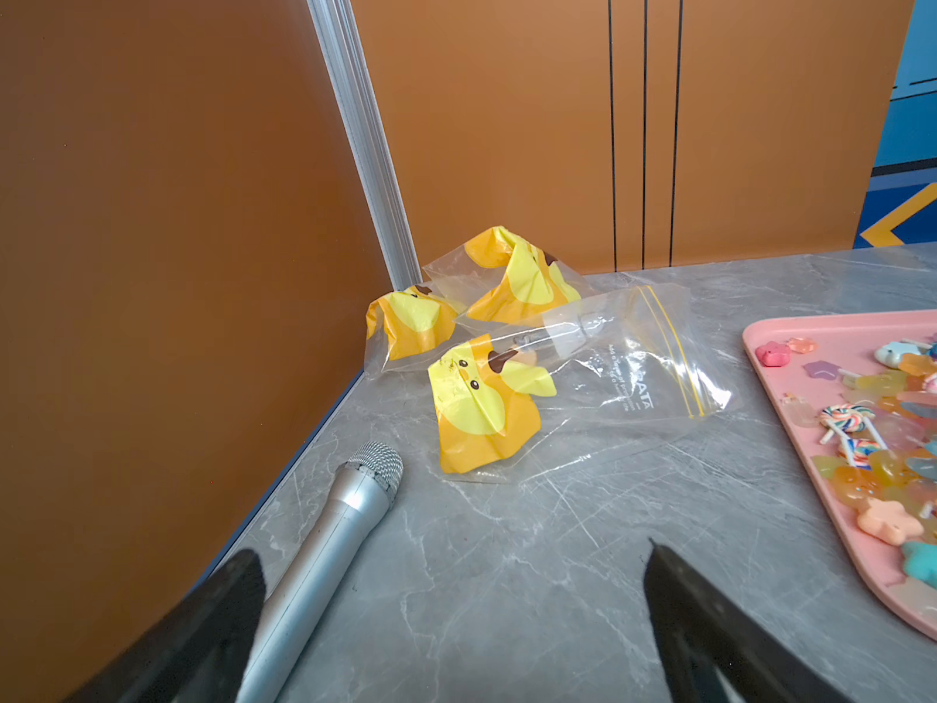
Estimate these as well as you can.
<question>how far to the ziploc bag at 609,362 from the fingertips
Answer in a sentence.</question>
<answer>The gap between the jaw tips and the ziploc bag at 609,362 is about 19.1 cm.</answer>
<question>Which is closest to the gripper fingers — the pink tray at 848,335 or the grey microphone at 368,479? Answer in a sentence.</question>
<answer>Given the pink tray at 848,335 and the grey microphone at 368,479, the closer one to the gripper is the grey microphone.</answer>
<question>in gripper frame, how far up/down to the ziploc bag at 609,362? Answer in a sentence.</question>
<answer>The gripper's vertical error to the ziploc bag at 609,362, expressed in its own frame, is 3.5 cm down.</answer>
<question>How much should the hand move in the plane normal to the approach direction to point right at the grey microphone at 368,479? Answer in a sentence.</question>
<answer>To line the gripper up with the grey microphone at 368,479 in its own frame, it should move 6.1 cm left and 11.6 cm down.</answer>
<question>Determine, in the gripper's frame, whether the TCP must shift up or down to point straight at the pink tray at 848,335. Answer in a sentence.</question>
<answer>In the tool frame, the vertical direction toward the pink tray at 848,335 is down.</answer>
